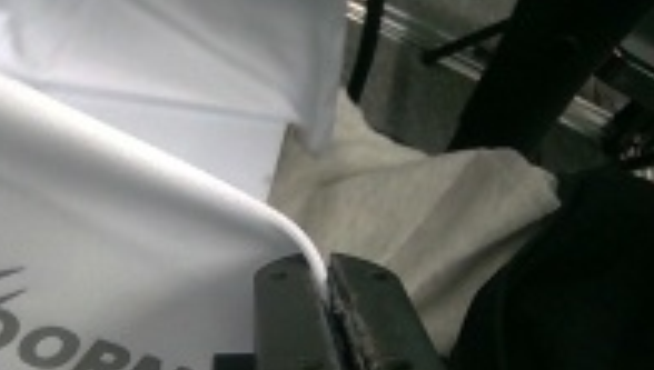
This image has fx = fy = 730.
(1) Along the viewing direction, how far away is the point at (478, 201), in m?
Solution: ~0.334 m
(2) What is the true 3D distance from the point at (478, 201) to the point at (198, 98), in m?
Solution: ~0.149 m
(3) Report the depth value at the point at (245, 328). [m]
Solution: ~0.156 m
